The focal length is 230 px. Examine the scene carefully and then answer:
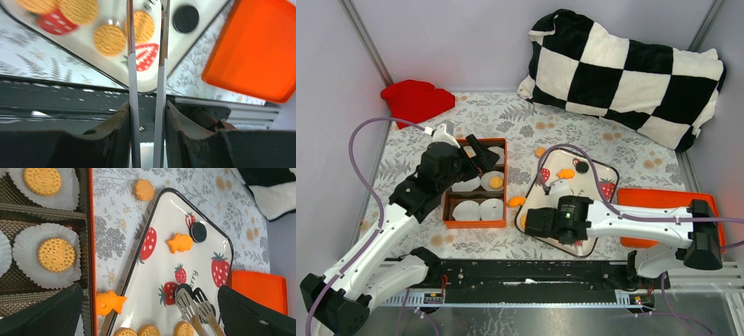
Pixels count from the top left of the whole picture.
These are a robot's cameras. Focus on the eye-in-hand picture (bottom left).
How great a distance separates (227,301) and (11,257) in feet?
0.876

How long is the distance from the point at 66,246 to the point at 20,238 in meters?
0.059

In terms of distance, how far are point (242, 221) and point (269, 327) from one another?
2.058ft

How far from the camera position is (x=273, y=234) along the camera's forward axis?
31.40 inches

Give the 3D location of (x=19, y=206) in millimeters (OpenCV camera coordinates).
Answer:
(-150, -53, 274)

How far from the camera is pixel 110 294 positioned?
0.356 metres

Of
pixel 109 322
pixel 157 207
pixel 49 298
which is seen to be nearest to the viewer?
pixel 49 298

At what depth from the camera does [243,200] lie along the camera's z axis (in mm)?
672

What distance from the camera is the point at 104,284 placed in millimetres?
376

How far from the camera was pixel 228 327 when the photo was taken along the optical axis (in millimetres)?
125

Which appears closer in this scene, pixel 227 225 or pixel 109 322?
pixel 109 322

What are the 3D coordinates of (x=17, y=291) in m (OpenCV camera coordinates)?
(-0.164, 0.050, 0.293)

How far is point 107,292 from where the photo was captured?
37.7 centimetres

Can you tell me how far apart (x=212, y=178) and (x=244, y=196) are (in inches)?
5.94

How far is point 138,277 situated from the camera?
414 millimetres

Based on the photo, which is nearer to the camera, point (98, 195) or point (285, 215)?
point (98, 195)

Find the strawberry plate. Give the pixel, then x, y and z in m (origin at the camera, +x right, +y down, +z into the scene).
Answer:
(161,262), at (0.028, 0.021, 0.452)

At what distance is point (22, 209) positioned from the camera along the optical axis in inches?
10.91
